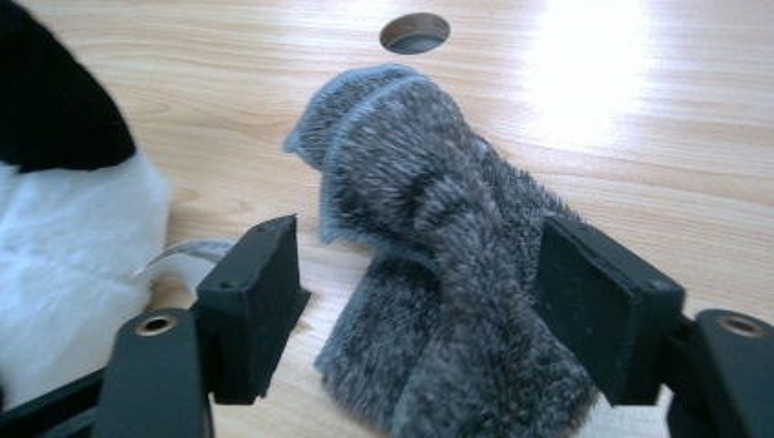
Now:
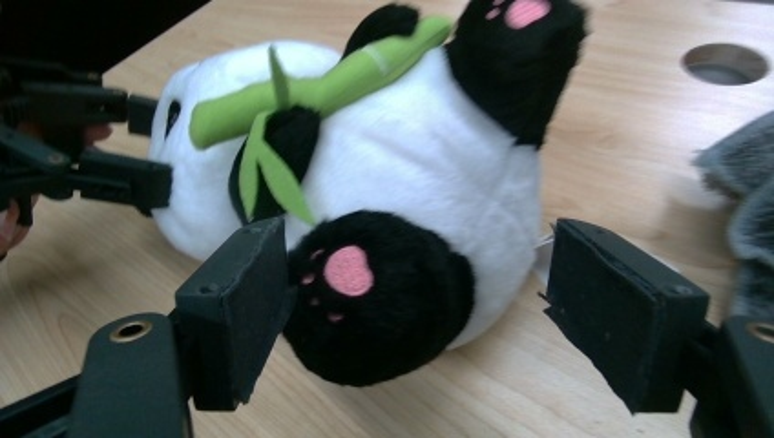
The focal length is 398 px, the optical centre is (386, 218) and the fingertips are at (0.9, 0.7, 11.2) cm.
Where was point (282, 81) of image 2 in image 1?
out of view
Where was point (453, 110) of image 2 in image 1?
out of view
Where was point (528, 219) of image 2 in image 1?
[78, 253]
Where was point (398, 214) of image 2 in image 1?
out of view
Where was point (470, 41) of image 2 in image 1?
out of view
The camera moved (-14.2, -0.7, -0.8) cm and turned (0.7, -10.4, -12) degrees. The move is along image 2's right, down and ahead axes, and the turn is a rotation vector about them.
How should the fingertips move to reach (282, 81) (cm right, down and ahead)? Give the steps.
In image 1: out of view, so can't triangulate
Depth by eye: about 15.8 cm
Right of the camera = (x - centre x) * depth / focal length = (282 - 386) * 15.8 / 398 = -4.1 cm
Down from the camera = (y - centre y) * depth / focal length = (81 - 218) * 15.8 / 398 = -5.4 cm
Offset = (right, down, depth) - fingertips = (-4.1, -5.4, 15.8) - (0.9, 0.7, 11.2) = (-5.0, -6.1, 4.6) cm
Between the fingers? no
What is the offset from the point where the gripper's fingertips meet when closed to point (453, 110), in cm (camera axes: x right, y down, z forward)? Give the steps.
In image 1: out of view, so can't triangulate
Depth by eye: about 15.0 cm
Right of the camera = (x - centre x) * depth / focal length = (453 - 386) * 15.0 / 398 = 2.5 cm
Down from the camera = (y - centre y) * depth / focal length = (110 - 218) * 15.0 / 398 = -4.1 cm
Offset = (right, down, depth) - fingertips = (2.5, -4.1, 15.0) - (0.9, 0.7, 11.2) = (1.6, -4.8, 3.8) cm
Between the fingers? no
